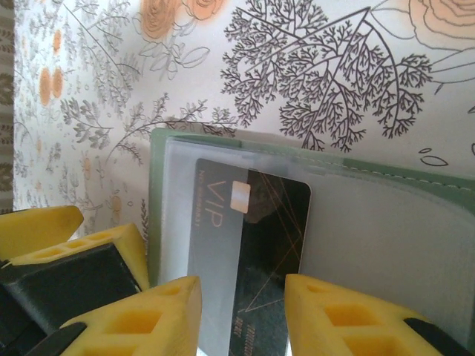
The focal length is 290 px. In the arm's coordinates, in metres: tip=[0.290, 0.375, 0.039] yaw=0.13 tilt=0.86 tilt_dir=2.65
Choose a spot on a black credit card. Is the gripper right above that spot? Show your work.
Black credit card: pixel (249, 213)
Going straight down, the gripper lands at: (268, 277)
Offset right in the image ≈ -0.008 m
Offset up in the image ≈ 0.023 m
Image right, in the arm's axes = (cos(yaw), sin(yaw)) = (cos(0.13), sin(0.13)) = (0.992, 0.130)
Image up, in the arm's axes = (-sin(yaw), cos(yaw)) = (-0.130, 0.992)
Move = offset right × image right + offset up × image up = -0.008 × (0.992, 0.130) + 0.023 × (-0.130, 0.992) = (-0.011, 0.022) m
New position = tip + move = (0.290, 0.375) + (-0.011, 0.022) = (0.279, 0.397) m
Distance to move = √((-0.011)² + 0.022²) = 0.025 m
Lined up (within 0.02 m)? 0.025 ≥ 0.02, so no
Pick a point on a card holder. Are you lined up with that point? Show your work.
Card holder: pixel (390, 235)
Going straight down, the gripper lands at: (268, 277)
Offset right in the image ≈ 0.039 m
Offset up in the image ≈ 0.019 m
Image right, in the arm's axes = (cos(yaw), sin(yaw)) = (cos(0.13), sin(0.13)) = (0.992, 0.130)
Image up, in the arm's axes = (-sin(yaw), cos(yaw)) = (-0.130, 0.992)
Move = offset right × image right + offset up × image up = 0.039 × (0.992, 0.130) + 0.019 × (-0.130, 0.992) = (0.036, 0.024) m
New position = tip + move = (0.290, 0.375) + (0.036, 0.024) = (0.326, 0.399) m
Distance to move = √(0.036² + 0.024²) = 0.043 m
Lined up (within 0.02 m)? 0.043 ≥ 0.02, so no
